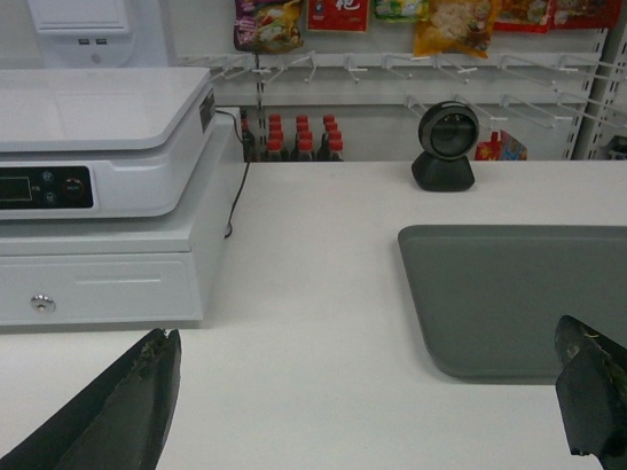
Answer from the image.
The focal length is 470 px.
distance from the counter at (310, 410) to the spot at pixel (488, 70) is roughly 1.096 m
As the crow flies, the spot at pixel (103, 464) to the spot at pixel (73, 180) is 0.361 m.
Measured in 3D, the distance from the spot at pixel (321, 435) to the spot at pixel (565, 94) is 1.221 m.
In the real scene, the spot at pixel (579, 12) and the spot at pixel (618, 85) are separated by 0.261 m, point to point.
